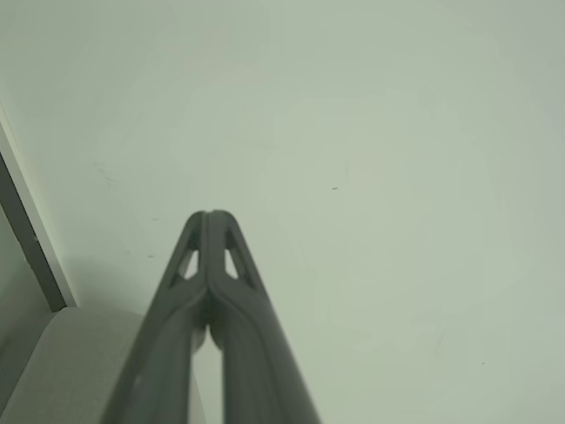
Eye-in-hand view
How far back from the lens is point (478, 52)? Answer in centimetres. 62.5 centimetres from the camera.
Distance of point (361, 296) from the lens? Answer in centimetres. The depth is 82.1 centimetres.
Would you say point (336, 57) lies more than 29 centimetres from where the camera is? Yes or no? yes
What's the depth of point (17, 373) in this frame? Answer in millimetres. About 662 millimetres from the camera.
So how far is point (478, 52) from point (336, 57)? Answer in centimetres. About 19.1 centimetres, straight-line.
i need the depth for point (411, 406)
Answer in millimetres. Depth: 946 millimetres.
